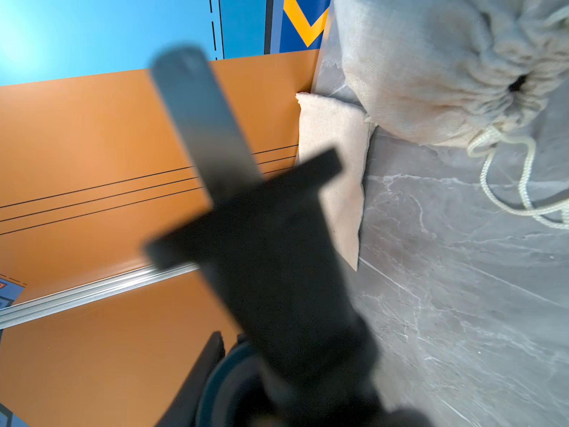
(1) What's the camera depth reading for the point at (406, 199) (mm)?
Solution: 276 mm.
(2) What's the camera depth reading for the point at (425, 57) (mm)?
Solution: 123 mm.
(3) What's the camera depth reading for the point at (62, 250) (mm)?
Solution: 554 mm.
